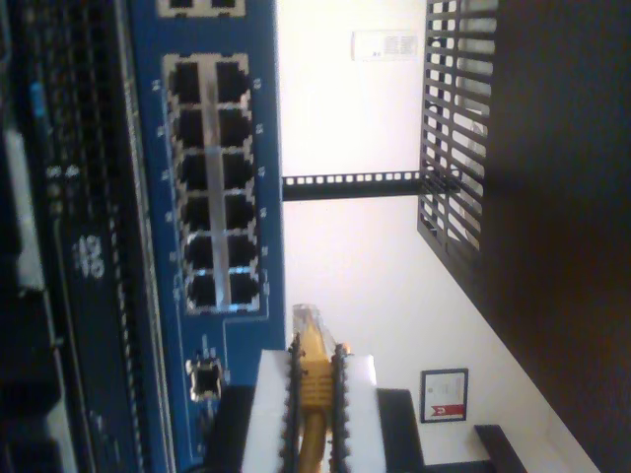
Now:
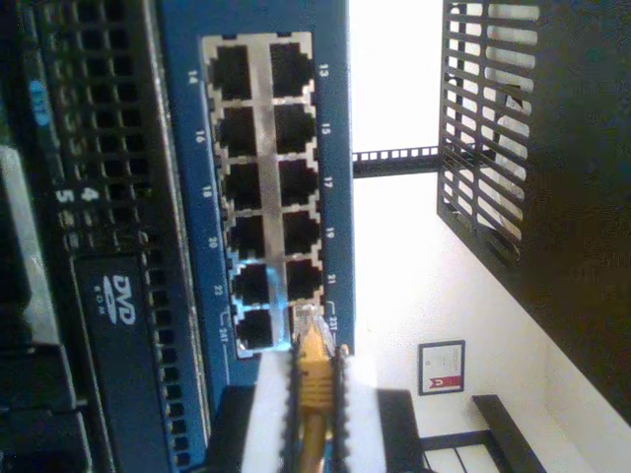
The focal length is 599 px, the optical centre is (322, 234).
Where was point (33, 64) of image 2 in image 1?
[32, 71]
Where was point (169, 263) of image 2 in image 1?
[131, 229]
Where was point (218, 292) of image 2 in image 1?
[172, 257]
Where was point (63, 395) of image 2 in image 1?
[44, 334]
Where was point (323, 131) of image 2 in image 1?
[257, 131]
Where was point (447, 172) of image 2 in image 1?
[428, 195]
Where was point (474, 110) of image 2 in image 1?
[447, 134]
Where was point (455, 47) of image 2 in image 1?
[435, 77]
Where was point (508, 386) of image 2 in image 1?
[510, 417]
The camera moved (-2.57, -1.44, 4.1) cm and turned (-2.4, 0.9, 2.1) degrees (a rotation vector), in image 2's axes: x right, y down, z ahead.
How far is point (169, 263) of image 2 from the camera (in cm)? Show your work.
Same point in image 1: (131, 229)
Lens distortion: small
Without the rotation = (131, 229) rotated by (2.4, -0.9, -2.1) degrees = (120, 211)
Parallax in y = 211 - 263 = -52 px
Pixels from centre = 211 - 234 = -23 px
Depth = (focal length · move down - pixels from centre · move ahead) / parallax = (599 · (-1.44) - (-23) · 4.1) / (-52) = (-862.56 - (-94.3)) / (-52) = -768.26 / (-52) = 14.8 cm
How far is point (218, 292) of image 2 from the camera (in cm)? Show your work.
Same point in image 1: (172, 257)
Lens distortion: small
Without the rotation = (172, 257) rotated by (2.4, -0.9, -2.1) degrees = (163, 238)
Parallax in x = 163 - 218 = -55 px
Pixels from centre = 163 - 322 = -159 px
Depth = (focal length · move right - pixels from centre · move ahead) / parallax = (599 · (-2.57) - (-159) · 4.1) / (-55) = (-1539.43 - (-651.9)) / (-55) = -887.53 / (-55) = 16.1 cm
